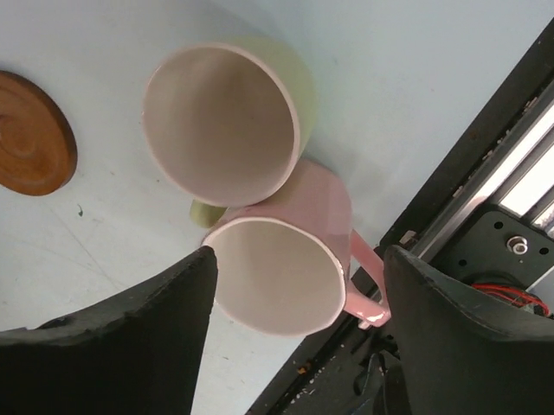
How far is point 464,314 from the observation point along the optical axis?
0.251 ft

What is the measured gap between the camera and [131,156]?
322mm

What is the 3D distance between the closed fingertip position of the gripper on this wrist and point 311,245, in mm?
60

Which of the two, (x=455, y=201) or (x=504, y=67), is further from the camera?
(x=455, y=201)

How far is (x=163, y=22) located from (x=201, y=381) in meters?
0.385

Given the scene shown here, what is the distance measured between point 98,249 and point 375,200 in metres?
0.278

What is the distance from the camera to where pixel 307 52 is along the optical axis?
0.816ft

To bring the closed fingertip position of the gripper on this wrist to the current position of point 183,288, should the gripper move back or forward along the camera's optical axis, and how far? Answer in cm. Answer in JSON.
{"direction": "back", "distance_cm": 4.0}

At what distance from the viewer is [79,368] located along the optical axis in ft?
0.196

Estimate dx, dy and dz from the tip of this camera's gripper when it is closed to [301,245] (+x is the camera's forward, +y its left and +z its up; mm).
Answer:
(62, -6, -3)

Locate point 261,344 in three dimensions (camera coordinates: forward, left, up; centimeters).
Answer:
(39.4, 1.6, -14.5)

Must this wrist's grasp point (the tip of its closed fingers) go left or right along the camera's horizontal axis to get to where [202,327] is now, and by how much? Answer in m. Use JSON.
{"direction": "left", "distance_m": 0.034}

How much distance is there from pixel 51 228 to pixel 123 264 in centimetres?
8.0

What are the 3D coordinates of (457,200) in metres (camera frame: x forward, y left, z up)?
(0.276, -0.138, 0.006)

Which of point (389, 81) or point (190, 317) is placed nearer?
point (190, 317)

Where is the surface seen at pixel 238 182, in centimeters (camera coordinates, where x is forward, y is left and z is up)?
(20.6, 2.1, 1.3)

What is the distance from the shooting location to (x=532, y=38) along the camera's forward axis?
0.695 ft

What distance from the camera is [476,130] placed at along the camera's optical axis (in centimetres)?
24.8

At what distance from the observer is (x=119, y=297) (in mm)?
97

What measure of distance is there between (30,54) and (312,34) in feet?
0.732

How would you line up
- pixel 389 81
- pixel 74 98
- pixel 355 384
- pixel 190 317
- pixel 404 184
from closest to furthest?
pixel 190 317, pixel 389 81, pixel 404 184, pixel 74 98, pixel 355 384

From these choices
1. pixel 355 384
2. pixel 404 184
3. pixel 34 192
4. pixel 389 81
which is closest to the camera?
pixel 389 81

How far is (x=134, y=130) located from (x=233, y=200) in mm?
160

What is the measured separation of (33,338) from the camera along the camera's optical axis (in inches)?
2.50

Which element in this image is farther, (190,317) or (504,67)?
(504,67)

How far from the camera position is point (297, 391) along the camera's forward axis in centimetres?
41.6

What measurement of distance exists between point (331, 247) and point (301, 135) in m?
0.058
